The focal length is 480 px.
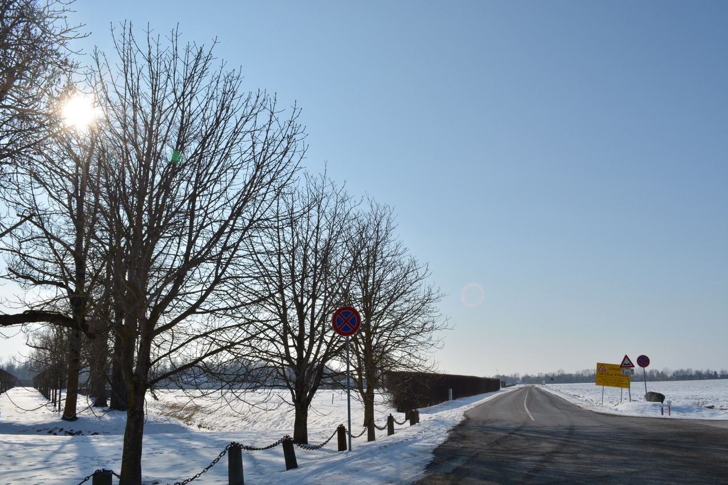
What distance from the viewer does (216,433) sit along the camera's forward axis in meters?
21.7

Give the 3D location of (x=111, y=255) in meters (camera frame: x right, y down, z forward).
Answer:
(-3.90, 0.21, 7.48)

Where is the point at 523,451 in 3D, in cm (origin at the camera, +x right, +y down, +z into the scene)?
(371, 486, 1127)

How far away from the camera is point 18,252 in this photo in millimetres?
7161

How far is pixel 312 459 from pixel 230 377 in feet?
9.24

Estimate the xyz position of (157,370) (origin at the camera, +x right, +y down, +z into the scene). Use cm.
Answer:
(-402, 249, 944)

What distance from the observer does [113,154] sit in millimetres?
8253

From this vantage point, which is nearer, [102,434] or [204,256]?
[204,256]

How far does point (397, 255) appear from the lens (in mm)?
20765

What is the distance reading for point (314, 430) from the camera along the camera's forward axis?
855 inches

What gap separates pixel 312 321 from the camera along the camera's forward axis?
1450 cm

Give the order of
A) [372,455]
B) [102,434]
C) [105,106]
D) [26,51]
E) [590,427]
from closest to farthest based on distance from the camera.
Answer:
[26,51]
[105,106]
[372,455]
[590,427]
[102,434]

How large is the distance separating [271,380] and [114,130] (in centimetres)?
880

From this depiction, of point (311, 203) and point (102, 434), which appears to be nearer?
point (311, 203)

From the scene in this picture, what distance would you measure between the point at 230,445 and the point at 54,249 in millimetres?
4505

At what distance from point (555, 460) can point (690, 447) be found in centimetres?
393

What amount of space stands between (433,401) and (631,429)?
64.1 ft

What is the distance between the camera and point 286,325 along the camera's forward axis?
13.5 meters

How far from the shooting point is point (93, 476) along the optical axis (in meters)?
7.14

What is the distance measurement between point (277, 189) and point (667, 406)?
25.6 meters

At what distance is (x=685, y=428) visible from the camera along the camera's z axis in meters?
15.7

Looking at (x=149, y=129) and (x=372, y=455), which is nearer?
(x=149, y=129)

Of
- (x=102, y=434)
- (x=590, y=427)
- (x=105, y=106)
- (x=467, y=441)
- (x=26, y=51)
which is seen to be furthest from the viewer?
(x=102, y=434)
